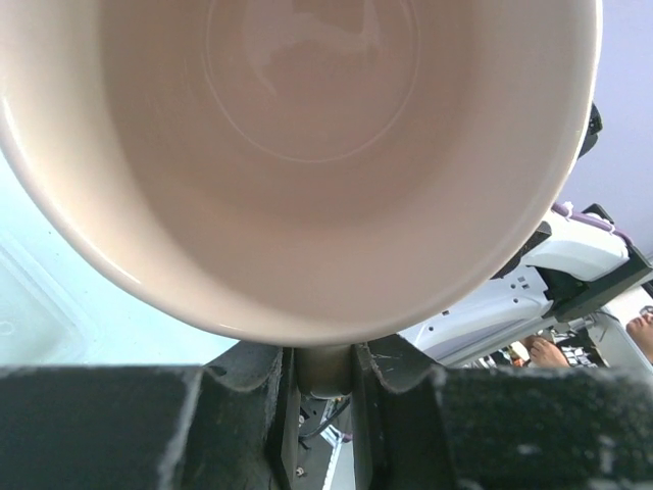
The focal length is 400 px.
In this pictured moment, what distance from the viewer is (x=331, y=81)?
124 mm

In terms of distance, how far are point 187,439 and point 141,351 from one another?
0.39 metres

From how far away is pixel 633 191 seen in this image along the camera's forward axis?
25.84 inches

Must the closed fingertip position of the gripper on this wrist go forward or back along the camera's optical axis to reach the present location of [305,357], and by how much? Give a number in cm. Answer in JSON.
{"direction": "back", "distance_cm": 4.3}

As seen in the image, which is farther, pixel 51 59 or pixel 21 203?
pixel 21 203

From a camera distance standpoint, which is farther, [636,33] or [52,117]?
[636,33]

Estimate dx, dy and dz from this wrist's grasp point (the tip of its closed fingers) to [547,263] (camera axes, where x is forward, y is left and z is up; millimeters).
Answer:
(253, -223, 2)

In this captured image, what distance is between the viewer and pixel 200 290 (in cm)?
8.3

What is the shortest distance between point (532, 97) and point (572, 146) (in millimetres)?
15

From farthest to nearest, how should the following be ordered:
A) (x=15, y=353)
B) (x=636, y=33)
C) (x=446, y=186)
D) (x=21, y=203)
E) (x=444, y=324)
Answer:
(x=636, y=33) > (x=444, y=324) > (x=21, y=203) > (x=15, y=353) > (x=446, y=186)

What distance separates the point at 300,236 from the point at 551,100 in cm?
6.5

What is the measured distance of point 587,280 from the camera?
0.45m

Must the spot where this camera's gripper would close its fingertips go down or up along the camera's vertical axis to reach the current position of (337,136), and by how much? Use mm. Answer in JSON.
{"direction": "up", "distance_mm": 53}

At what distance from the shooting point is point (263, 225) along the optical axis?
0.11 meters

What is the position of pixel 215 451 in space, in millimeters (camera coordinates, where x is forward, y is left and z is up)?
(48, 14, -25)

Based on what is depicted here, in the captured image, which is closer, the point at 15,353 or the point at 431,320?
the point at 15,353

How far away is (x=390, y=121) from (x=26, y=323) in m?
0.34

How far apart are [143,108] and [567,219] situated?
1.260 ft

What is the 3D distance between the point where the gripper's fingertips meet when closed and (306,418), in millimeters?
403

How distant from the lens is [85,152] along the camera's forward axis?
83 millimetres

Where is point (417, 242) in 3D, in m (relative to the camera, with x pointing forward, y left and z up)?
(0.094, -0.021, 0.001)

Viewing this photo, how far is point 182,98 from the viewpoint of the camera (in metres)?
0.11

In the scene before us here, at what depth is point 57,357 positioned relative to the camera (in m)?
0.32

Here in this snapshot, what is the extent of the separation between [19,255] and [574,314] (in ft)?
1.92

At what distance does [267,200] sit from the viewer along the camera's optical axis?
11.3 centimetres

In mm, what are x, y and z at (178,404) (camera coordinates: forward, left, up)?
(37, 14, -15)

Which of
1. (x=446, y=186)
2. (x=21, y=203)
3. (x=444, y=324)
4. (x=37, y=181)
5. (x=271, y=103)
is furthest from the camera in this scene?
(x=444, y=324)
